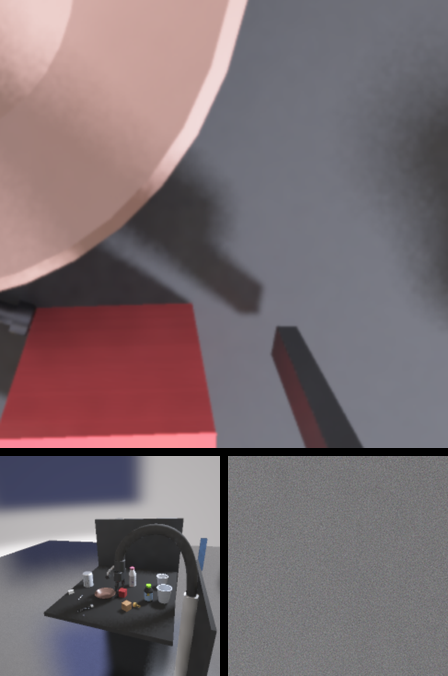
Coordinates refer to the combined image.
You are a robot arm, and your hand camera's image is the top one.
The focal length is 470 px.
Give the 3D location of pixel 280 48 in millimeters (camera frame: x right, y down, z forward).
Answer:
(13, -41, 111)

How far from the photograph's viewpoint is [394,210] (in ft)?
0.44

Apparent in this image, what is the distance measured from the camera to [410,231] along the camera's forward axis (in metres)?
0.14

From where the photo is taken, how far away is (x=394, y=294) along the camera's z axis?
14.8cm

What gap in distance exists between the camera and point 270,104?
0.12m

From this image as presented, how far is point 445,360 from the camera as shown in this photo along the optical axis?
0.16 m

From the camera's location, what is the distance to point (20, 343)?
0.441 ft

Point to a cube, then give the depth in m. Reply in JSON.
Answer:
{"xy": [110, 394], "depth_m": 0.103}

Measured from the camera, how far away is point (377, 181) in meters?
0.13

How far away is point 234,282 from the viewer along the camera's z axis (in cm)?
13.7
